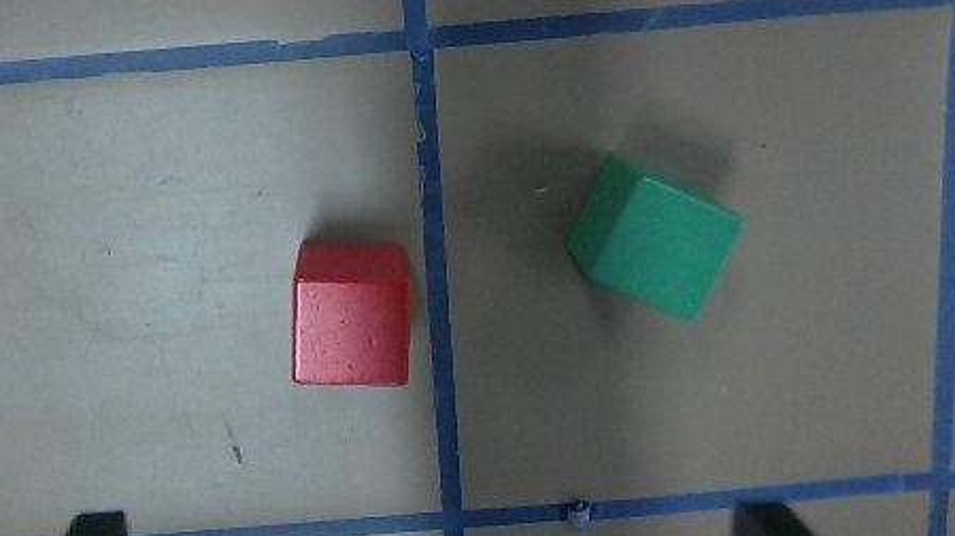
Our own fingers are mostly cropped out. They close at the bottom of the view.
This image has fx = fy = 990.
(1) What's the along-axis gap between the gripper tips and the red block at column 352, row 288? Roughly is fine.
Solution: 25 centimeters in the pointing direction.
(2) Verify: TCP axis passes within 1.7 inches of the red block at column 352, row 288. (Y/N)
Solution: Y.
